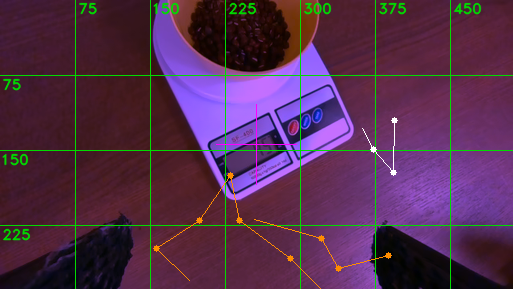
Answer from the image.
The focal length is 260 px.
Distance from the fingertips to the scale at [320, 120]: 0.19 m.
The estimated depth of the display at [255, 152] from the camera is 0.25 m.
